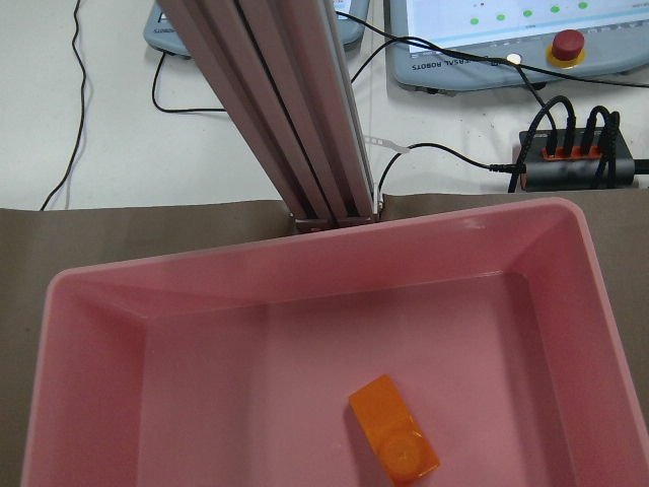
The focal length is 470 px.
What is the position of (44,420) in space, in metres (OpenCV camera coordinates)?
(-0.168, 0.106, 0.278)

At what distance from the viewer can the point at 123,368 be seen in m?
0.35

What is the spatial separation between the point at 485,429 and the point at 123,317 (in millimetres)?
275

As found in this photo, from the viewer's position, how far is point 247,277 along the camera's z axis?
324mm

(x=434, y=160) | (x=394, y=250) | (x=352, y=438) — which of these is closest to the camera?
(x=394, y=250)

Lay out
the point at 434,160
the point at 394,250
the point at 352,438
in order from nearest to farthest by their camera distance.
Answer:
1. the point at 394,250
2. the point at 352,438
3. the point at 434,160

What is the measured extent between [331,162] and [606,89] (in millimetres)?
380

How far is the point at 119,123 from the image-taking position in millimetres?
625

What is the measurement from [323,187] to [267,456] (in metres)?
0.19

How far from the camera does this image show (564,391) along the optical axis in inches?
11.75

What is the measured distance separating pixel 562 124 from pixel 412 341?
312 mm

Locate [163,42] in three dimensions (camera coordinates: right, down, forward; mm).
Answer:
(-214, -265, 620)

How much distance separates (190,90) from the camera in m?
0.62

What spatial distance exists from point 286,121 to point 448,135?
0.32m

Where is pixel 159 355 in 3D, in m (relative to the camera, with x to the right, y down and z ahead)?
(-0.133, 0.091, 0.376)

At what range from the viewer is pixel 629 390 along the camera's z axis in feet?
0.71

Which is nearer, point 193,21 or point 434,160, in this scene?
point 193,21

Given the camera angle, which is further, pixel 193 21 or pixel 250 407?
pixel 250 407

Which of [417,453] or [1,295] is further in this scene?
[1,295]

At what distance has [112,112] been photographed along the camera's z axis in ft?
2.08

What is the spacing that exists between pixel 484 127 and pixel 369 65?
0.532ft

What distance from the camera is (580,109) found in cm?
49.7

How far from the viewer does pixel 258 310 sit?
37.3 centimetres
